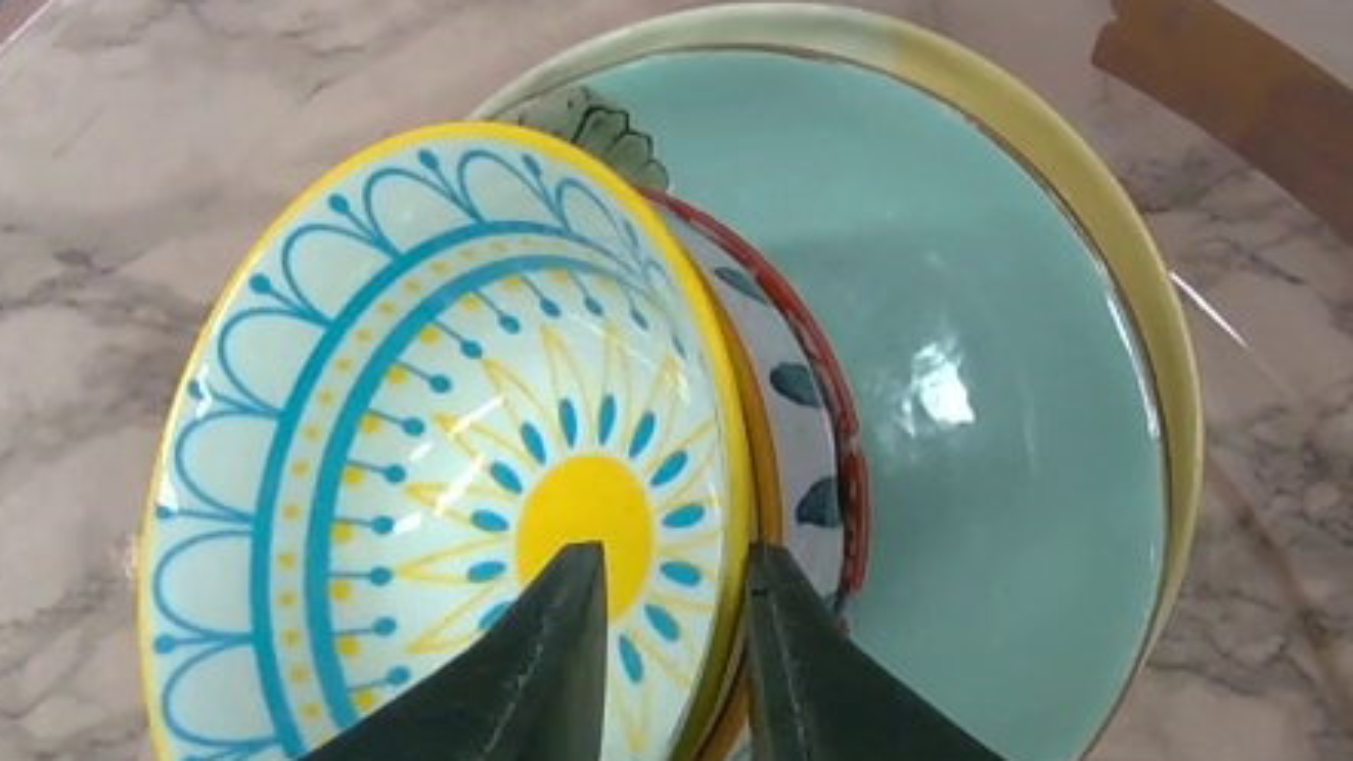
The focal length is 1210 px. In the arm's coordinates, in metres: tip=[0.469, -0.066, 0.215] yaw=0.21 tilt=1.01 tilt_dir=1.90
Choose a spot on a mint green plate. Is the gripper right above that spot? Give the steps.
Mint green plate: at (977, 323)
Where the gripper would land: (719, 572)
Gap right in the picture ≈ 0.041 m
Gap up in the picture ≈ 0.054 m
Picture right, in the arm's axes = (cos(yaw), sin(yaw)) = (cos(0.21), sin(0.21)) = (0.978, 0.208)
Picture up, in the arm's axes = (-sin(yaw), cos(yaw)) = (-0.208, 0.978)
Move = gap right × picture right + gap up × picture up = 0.041 × (0.978, 0.208) + 0.054 × (-0.208, 0.978) = (0.029, 0.061) m
New position = tip + move = (0.469, -0.066) + (0.029, 0.061) = (0.498, -0.005) m
Distance to move = √(0.029² + 0.061²) = 0.068 m
Lined up (within 0.02 m)? 0.068 ≥ 0.02, so no
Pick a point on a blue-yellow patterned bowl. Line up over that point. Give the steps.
Blue-yellow patterned bowl: at (458, 375)
Where the gripper would land: (719, 572)
Gap right in the picture ≈ -0.047 m
Gap up in the picture ≈ 0.034 m
Picture right, in the arm's axes = (cos(yaw), sin(yaw)) = (cos(0.21), sin(0.21)) = (0.978, 0.208)
Picture up, in the arm's axes = (-sin(yaw), cos(yaw)) = (-0.208, 0.978)
Move = gap right × picture right + gap up × picture up = -0.047 × (0.978, 0.208) + 0.034 × (-0.208, 0.978) = (-0.053, 0.023) m
New position = tip + move = (0.469, -0.066) + (-0.053, 0.023) = (0.416, -0.043) m
Distance to move = √((-0.053)² + 0.023²) = 0.058 m
Lined up already (within 0.02 m)? 0.058 ≥ 0.02, so no
